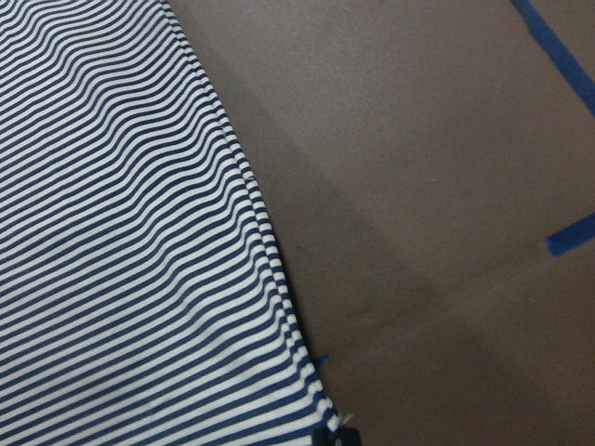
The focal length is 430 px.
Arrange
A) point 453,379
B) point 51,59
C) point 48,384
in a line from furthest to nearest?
point 51,59, point 48,384, point 453,379

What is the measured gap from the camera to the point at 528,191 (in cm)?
21.4

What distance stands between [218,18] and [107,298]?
18.0cm

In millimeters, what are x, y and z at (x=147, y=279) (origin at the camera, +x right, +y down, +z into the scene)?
(-83, 31, 235)

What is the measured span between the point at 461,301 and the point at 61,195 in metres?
0.235

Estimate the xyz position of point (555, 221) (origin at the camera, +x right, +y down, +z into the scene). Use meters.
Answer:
(0.125, 0.000, 0.209)

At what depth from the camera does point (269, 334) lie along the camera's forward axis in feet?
0.657

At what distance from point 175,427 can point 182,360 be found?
0.102 feet

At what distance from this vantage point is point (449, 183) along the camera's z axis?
22.1 cm

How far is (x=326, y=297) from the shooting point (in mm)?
221

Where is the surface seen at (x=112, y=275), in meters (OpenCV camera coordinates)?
(-0.105, 0.030, 0.242)

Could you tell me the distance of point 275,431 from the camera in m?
0.188

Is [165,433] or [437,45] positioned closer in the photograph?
[165,433]

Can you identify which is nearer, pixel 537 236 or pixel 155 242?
pixel 537 236

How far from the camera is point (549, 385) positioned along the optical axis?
0.196 m

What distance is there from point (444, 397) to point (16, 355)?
232 mm

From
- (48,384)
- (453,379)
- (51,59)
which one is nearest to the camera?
(453,379)

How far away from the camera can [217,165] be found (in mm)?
234

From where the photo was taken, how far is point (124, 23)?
27.6cm

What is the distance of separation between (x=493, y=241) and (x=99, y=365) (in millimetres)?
214

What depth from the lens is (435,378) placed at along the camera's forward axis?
0.672 ft

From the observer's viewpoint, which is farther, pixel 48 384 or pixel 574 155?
pixel 48 384

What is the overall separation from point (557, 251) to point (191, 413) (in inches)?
7.53
